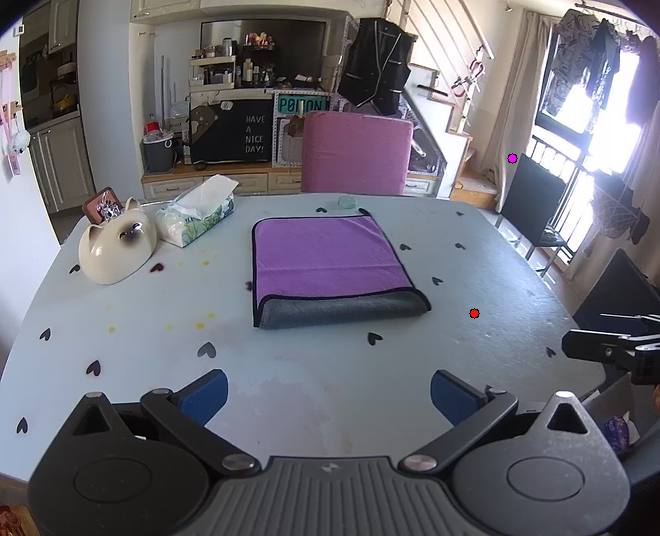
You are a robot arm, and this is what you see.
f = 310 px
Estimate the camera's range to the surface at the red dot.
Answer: 0.539 m from the camera.
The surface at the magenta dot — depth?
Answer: Around 2.373 m.
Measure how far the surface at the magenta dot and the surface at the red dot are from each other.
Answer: roughly 2.758 m
